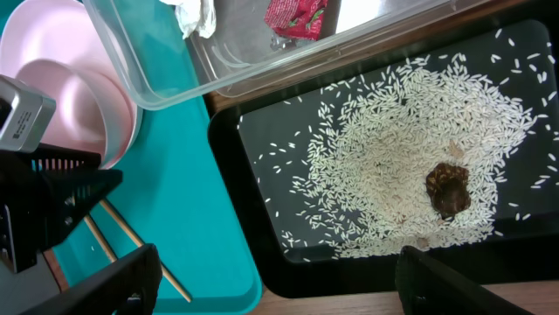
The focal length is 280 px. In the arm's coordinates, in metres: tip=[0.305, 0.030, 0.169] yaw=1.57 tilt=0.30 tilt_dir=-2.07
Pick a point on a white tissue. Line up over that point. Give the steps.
White tissue: pixel (203, 22)
Where the gripper would land: (329, 143)
Offset right in the picture ≈ -0.110 m
Offset up in the picture ≈ 0.101 m
Picture right, in the arm's axes = (cos(yaw), sin(yaw)) = (cos(1.57), sin(1.57)) = (0.001, 1.000)
Picture up, in the arm's axes = (-sin(yaw), cos(yaw)) = (-1.000, 0.001)
Move = offset right × picture right + offset up × picture up = -0.110 × (0.001, 1.000) + 0.101 × (-1.000, 0.001) = (-0.101, -0.110) m
Target = tip + move = (0.305, 0.030) + (-0.101, -0.110) = (0.204, -0.080) m
Length of the move = √((-0.101)² + (-0.110)²) = 0.149 m
Lined up already (within 0.02 m)? 0.149 ≥ 0.02, so no
